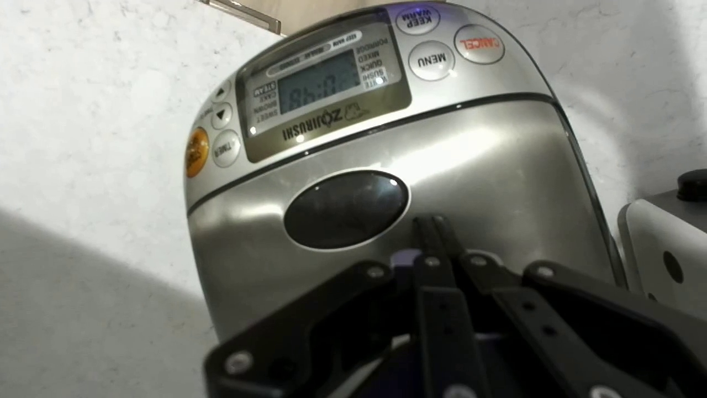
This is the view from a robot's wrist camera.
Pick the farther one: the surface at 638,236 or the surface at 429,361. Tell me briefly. the surface at 638,236
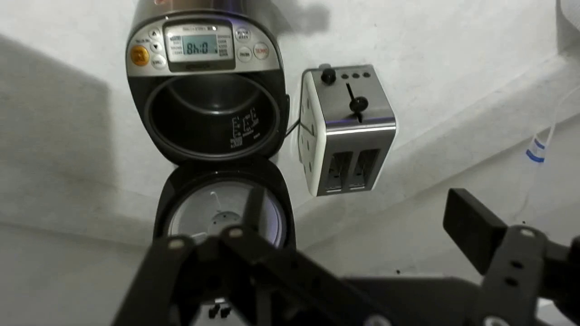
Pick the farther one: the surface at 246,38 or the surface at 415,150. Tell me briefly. the surface at 415,150
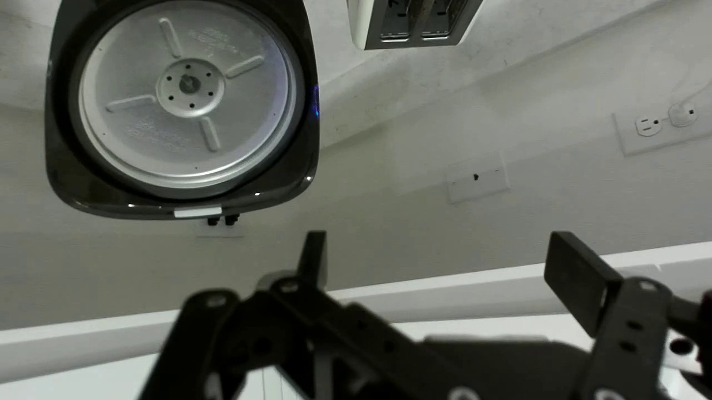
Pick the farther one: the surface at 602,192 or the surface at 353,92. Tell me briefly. the surface at 353,92
